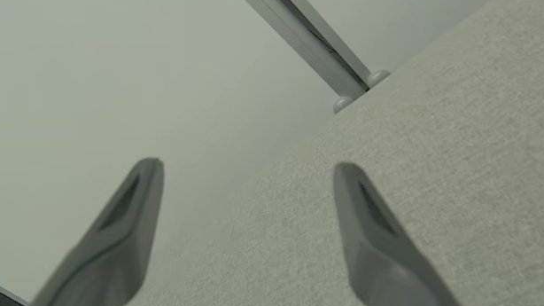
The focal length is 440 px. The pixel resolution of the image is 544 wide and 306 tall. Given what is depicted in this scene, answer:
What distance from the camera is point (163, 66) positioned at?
0.70 meters

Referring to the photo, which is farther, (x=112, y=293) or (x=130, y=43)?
(x=130, y=43)

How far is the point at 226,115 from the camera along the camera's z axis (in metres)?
0.75

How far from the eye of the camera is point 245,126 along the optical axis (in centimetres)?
75.7

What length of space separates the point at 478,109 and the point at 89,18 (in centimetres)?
59.5

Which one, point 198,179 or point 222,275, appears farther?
point 198,179

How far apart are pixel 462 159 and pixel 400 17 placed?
0.44m

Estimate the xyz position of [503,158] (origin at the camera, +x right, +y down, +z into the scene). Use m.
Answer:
(0.123, 0.003, 0.234)

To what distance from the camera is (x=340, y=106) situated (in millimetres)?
722

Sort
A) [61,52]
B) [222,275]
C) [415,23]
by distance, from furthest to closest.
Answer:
[61,52]
[415,23]
[222,275]

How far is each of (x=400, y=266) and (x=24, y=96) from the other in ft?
2.70

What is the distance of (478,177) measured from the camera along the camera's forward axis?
236mm

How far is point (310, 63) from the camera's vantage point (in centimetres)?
68.9

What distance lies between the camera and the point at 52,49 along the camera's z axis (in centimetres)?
69.1

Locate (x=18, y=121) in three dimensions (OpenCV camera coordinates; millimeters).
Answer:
(-471, -60, 774)

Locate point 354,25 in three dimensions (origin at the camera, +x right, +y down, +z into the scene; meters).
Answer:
(0.122, -0.191, 0.650)

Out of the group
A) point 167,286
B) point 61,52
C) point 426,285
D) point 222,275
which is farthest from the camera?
point 61,52

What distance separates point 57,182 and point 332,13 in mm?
624

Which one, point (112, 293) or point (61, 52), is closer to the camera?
point (112, 293)

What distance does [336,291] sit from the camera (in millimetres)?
254

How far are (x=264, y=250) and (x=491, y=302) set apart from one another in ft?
0.59

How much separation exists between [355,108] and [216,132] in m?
0.39

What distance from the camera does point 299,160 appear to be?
0.41 metres
